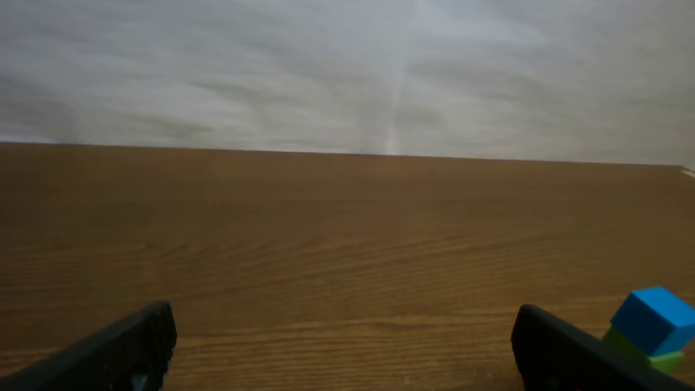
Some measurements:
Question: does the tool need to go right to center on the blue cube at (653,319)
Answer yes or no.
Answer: yes

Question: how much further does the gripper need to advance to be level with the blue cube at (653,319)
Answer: 9.1 centimeters

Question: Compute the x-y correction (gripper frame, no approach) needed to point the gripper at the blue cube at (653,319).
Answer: 18.7 centimeters to the right, 8.7 centimeters down

